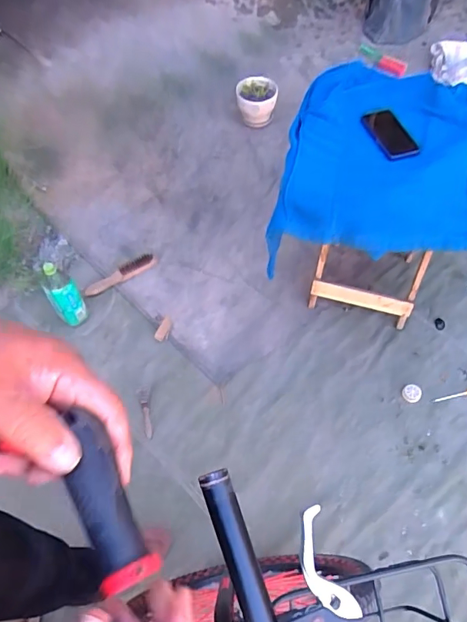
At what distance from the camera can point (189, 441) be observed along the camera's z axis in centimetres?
128.7

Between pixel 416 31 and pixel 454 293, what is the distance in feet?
3.876

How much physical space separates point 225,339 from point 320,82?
27.42 inches

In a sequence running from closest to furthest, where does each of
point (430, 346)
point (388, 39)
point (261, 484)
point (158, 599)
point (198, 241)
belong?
point (158, 599) < point (261, 484) < point (430, 346) < point (198, 241) < point (388, 39)

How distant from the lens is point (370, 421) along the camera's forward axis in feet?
4.031

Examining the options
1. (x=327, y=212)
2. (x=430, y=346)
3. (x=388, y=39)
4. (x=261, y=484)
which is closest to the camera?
(x=327, y=212)

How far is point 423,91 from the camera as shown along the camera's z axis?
3.884ft

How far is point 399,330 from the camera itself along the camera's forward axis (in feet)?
4.524

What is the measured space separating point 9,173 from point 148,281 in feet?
2.454

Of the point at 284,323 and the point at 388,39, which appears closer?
the point at 284,323

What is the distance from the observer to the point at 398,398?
1253mm

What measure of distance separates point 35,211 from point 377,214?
1.325 meters

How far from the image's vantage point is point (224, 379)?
1349mm

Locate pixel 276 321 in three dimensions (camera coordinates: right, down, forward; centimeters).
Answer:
(13.3, 4.2, 141.7)

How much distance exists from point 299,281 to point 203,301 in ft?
1.017

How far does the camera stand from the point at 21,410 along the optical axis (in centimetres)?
24.6

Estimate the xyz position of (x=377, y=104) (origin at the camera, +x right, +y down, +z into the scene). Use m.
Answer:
(0.337, -0.464, 1.166)

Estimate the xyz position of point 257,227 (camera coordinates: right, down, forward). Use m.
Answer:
(0.083, -0.262, 1.618)

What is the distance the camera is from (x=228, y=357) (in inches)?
54.41

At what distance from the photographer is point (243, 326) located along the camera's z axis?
1417mm

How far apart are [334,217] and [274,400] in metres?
0.525

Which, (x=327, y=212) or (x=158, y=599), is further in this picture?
(x=327, y=212)

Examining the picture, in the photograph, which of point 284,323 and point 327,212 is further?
point 284,323
